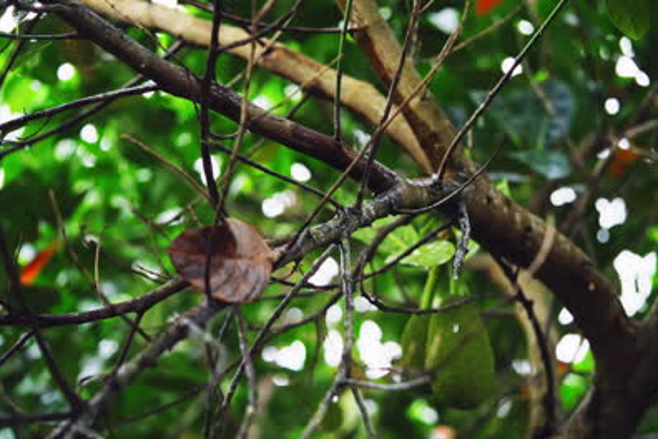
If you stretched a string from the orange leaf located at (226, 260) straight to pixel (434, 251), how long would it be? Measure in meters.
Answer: 0.51
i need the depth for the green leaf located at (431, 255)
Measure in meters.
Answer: 1.56
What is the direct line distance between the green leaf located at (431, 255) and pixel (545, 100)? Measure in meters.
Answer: 0.45
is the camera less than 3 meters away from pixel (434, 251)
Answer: Yes
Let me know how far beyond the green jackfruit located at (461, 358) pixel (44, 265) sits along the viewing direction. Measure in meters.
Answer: 0.52
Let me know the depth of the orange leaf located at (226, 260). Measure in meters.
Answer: 1.09
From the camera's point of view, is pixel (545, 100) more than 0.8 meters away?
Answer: Yes
